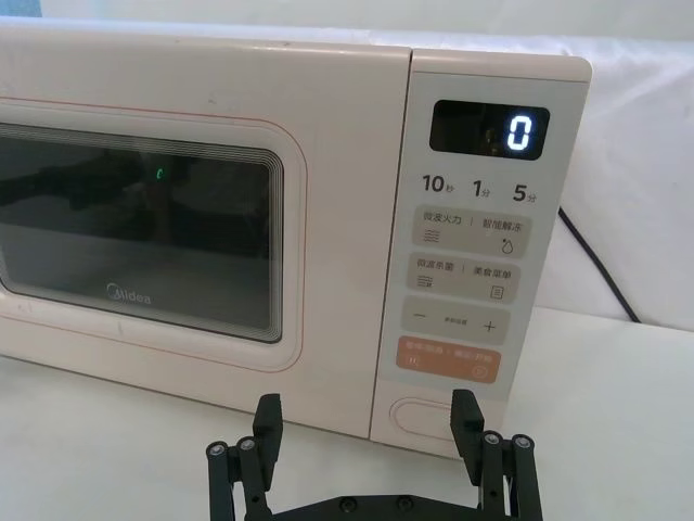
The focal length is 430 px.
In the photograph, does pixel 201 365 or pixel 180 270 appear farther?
pixel 201 365

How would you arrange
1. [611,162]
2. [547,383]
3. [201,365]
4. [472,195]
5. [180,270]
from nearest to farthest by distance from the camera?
[472,195]
[180,270]
[201,365]
[547,383]
[611,162]

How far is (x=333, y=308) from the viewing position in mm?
255

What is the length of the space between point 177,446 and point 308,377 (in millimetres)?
105

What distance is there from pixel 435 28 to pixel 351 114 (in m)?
0.324

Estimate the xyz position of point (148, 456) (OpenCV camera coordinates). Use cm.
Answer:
(-13.2, 12.8, 28.1)

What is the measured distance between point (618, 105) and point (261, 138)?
385 mm

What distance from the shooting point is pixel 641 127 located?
426mm

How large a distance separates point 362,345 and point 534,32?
1.264 ft

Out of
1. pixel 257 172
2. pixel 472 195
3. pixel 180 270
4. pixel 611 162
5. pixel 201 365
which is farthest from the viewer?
pixel 611 162

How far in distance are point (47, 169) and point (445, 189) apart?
24.5 centimetres

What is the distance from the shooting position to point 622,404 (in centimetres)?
36.4

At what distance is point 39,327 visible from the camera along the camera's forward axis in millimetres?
326

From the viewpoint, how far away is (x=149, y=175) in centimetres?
25.2

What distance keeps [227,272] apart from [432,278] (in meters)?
0.126

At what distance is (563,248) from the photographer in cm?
49.5

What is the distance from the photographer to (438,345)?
0.247 meters

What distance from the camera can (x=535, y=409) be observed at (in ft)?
1.152

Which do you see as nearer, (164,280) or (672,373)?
(164,280)

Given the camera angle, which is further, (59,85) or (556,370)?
(556,370)

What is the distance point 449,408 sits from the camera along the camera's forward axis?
0.257 m

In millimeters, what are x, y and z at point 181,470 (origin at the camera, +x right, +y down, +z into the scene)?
(-106, 134, 273)

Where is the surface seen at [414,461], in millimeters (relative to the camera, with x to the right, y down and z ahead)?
(47, 136, 291)
